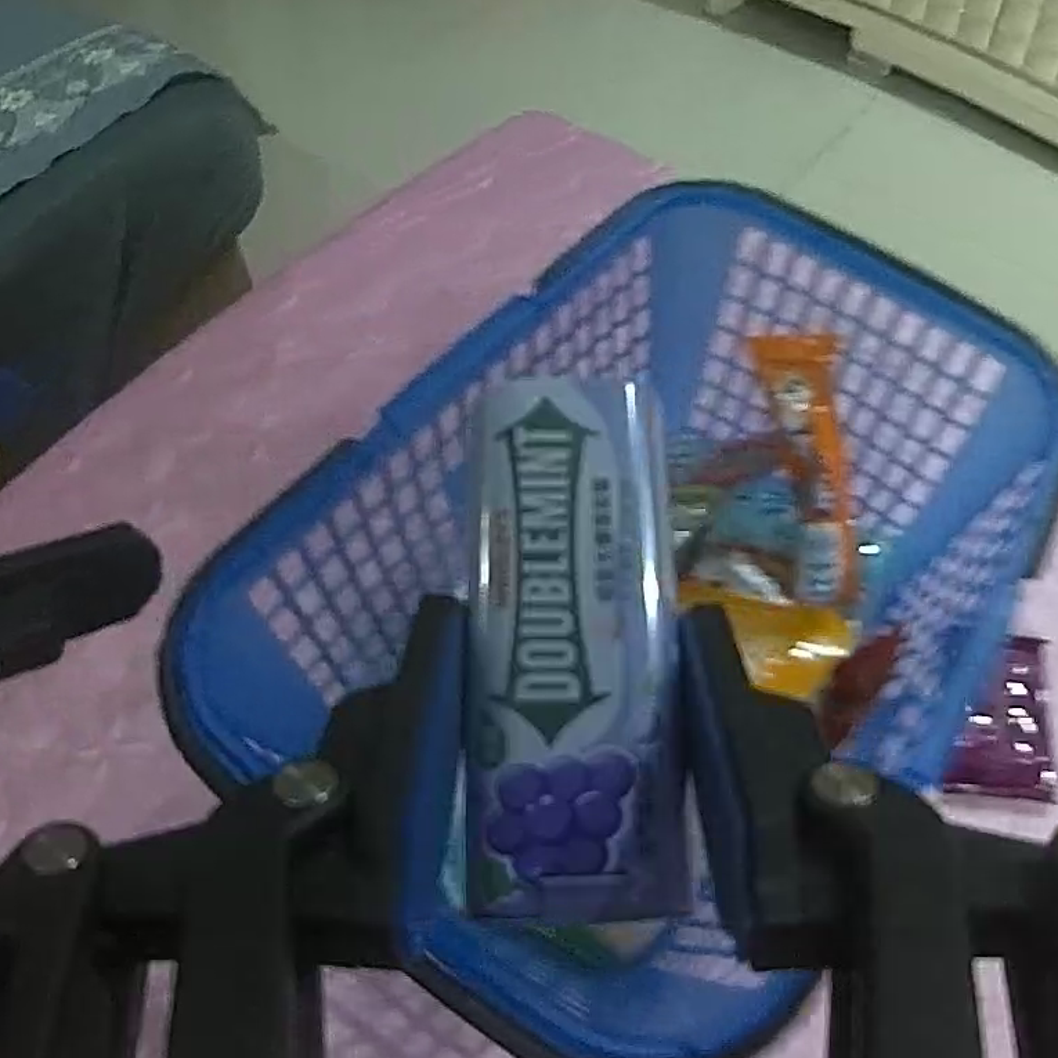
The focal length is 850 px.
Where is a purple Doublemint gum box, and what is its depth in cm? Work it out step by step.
Position in the image: (555, 560)
Opposite edges: (472, 650), (675, 650)
Size in pixels = 675 − 472 = 203 px
Physical size ≈ 2.6 cm
Depth = focal length × physical size / size in pixels = 850 × 2.6 / 203 = 10.9 cm
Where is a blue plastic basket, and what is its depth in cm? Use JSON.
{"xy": [292, 574], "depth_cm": 21.9}
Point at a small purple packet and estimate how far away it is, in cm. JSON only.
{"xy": [1004, 719], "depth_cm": 29.2}
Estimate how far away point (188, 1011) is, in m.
0.046
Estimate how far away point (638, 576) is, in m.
0.111
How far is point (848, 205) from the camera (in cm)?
120.7
